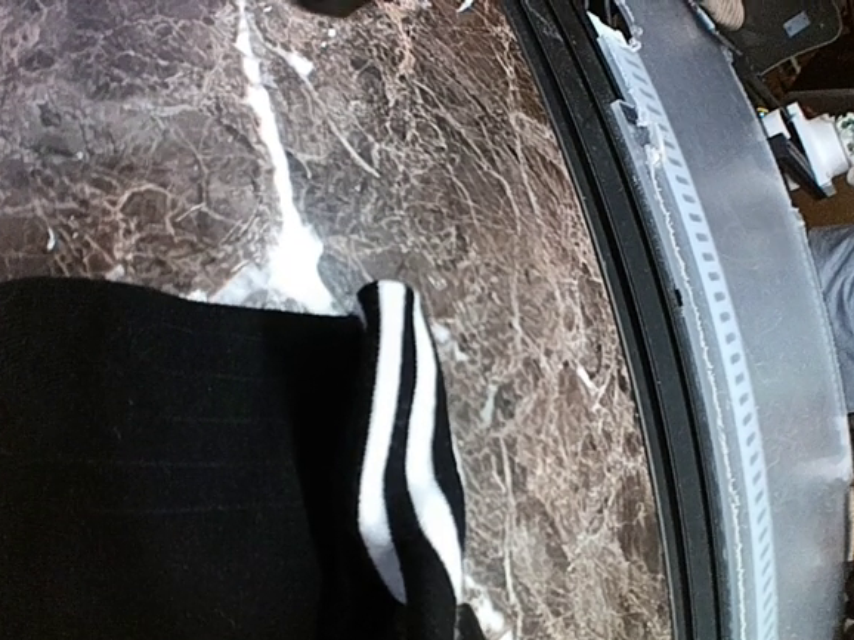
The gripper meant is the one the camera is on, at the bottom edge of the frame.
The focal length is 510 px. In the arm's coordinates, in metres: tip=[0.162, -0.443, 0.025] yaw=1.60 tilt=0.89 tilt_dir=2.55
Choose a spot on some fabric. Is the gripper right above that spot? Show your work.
Fabric: pixel (212, 494)
Going straight down, the gripper lands at: (406, 617)
Error right in the image ≈ -0.042 m
Error up in the image ≈ 0.027 m
Image right, in the arm's axes = (cos(yaw), sin(yaw)) = (cos(1.60), sin(1.60)) = (-0.029, 1.000)
Image up, in the arm's axes = (-sin(yaw), cos(yaw)) = (-1.000, -0.029)
Move = error right × image right + error up × image up = -0.042 × (-0.029, 1.000) + 0.027 × (-1.000, -0.029) = (-0.026, -0.043) m
Target = tip + move = (0.162, -0.443) + (-0.026, -0.043) = (0.136, -0.486) m
Length of the move = √((-0.026)² + (-0.043)²) = 0.050 m
Lined up (within 0.02 m)? 0.050 ≥ 0.02, so no
